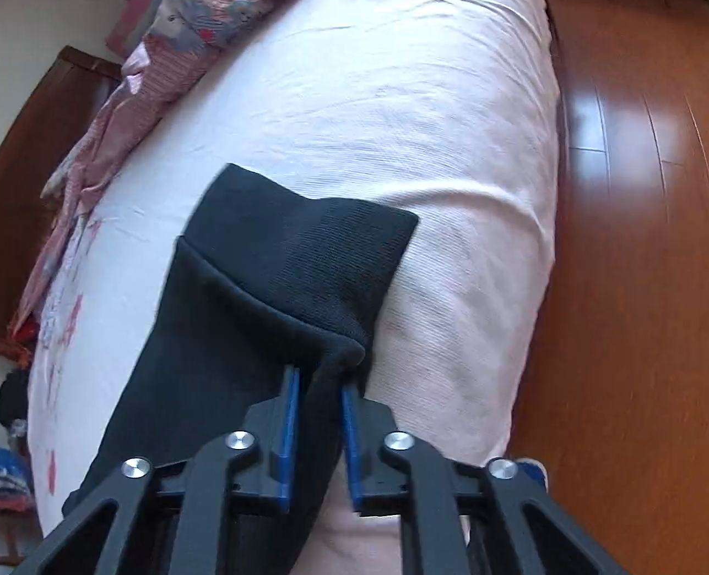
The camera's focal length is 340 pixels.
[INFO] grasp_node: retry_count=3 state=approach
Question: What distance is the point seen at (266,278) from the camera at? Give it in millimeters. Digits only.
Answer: 132

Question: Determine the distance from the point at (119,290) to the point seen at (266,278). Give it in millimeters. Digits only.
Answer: 290

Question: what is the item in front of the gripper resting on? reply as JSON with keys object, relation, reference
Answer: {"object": "dark garment", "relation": "on", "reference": "bed"}

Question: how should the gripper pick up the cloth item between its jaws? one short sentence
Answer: Pinch a fold of the fabric and lift slowly so it doesn't drag the sheet along.

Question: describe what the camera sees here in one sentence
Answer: A two-jaw gripper is over a folded dark garment lying on a bed with a pale sheet, with a reddish-brown wood floor off to the right.

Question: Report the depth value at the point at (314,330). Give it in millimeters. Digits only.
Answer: 117

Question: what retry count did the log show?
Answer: 3 retries

